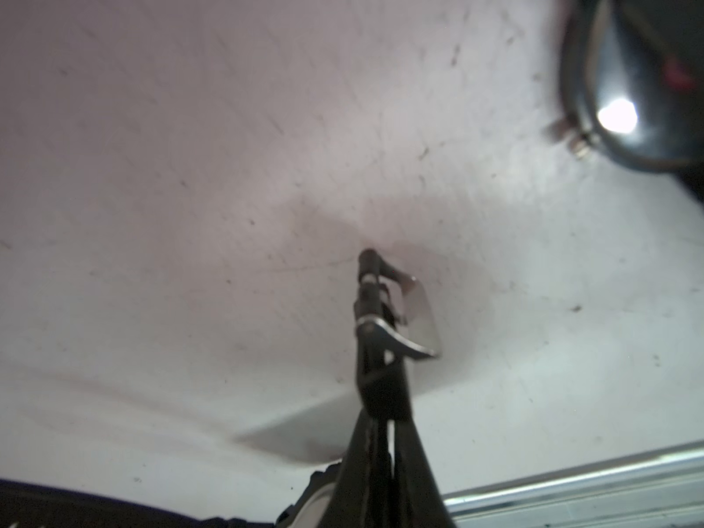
Prompt: Range to point x=622, y=316? [cm] Format: JSON
Response: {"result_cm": 7.1}

Prompt: Estimate how far the watch dial at x=634, y=77 lies from point x=191, y=42 in the physical scene. [cm] Format: JSON
Response: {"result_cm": 7.5}

Prompt: How far from the camera would you say point x=295, y=186 is? [cm] Format: JSON
Response: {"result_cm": 6.6}

Prompt: Would you say the watch dial at x=634, y=77 is behind point x=529, y=293, depth-wise, from the camera's view? Format: JSON
Response: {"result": false}

Prompt: Give the depth of point x=93, y=187 relative to the camera. [cm] Format: JSON
Response: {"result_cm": 7.4}

